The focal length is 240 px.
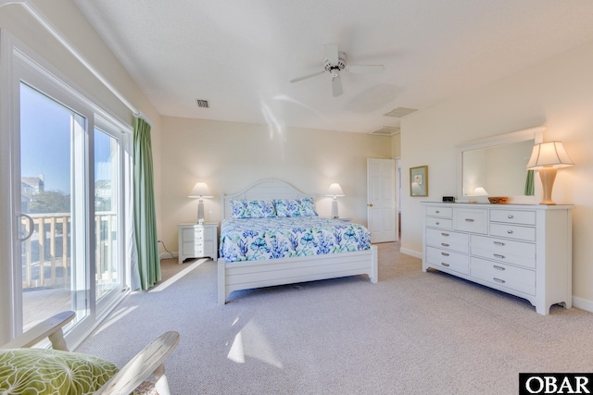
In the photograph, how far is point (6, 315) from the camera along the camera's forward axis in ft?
4.03

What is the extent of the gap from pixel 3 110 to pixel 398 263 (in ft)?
14.5

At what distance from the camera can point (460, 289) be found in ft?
9.33

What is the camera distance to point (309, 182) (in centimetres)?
522

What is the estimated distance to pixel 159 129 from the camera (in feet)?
14.1

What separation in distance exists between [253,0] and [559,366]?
10.8ft

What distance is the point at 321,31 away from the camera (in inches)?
84.4

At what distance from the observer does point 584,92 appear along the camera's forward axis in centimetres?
234

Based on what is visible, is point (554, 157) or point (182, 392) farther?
point (554, 157)

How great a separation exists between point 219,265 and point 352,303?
144cm

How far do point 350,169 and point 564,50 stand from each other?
11.7 ft

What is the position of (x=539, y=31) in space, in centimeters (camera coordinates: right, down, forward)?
(217, -148, 214)

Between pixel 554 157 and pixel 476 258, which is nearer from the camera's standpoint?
pixel 554 157

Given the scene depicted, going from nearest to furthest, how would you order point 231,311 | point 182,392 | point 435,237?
1. point 182,392
2. point 231,311
3. point 435,237

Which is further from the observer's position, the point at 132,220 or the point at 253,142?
the point at 253,142

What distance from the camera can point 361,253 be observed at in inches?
120

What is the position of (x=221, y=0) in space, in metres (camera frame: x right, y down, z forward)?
(-0.56, -1.48, 1.80)

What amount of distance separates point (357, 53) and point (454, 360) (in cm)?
277

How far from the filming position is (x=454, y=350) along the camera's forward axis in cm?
172

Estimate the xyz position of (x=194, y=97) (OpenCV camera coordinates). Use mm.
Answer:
(-1537, -1503, 3596)

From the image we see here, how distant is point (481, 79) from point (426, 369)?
3.35m

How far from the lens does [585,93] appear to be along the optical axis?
233 centimetres

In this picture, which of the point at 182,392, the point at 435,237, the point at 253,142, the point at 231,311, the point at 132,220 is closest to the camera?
the point at 182,392
